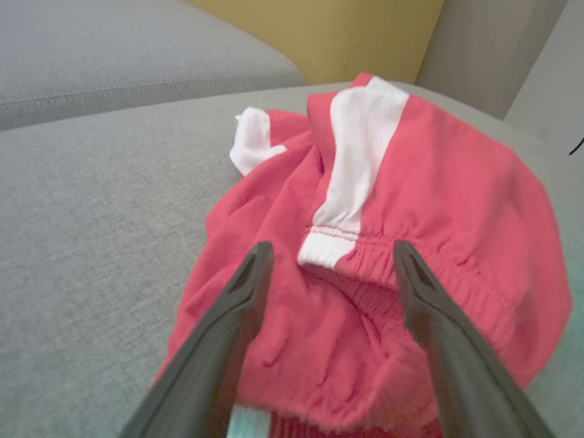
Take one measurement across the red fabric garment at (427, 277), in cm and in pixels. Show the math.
Physical size ≈ 16.5 cm
Endpoints: (211, 211), (566, 320)
Size in pixels = √((566 - 211)² + (320 - 211)²) = 371 px
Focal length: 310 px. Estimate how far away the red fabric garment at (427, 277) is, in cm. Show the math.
Depth = focal length · physical size / size in pixels = 310 · 16.5 / 371 = 13.8 cm
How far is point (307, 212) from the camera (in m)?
0.13
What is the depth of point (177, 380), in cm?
6.0
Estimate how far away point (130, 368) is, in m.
0.11
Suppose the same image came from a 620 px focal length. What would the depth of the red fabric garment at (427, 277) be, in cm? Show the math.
Depth = focal length · physical size / size in pixels = 620 · 16.5 / 371 = 27.6 cm
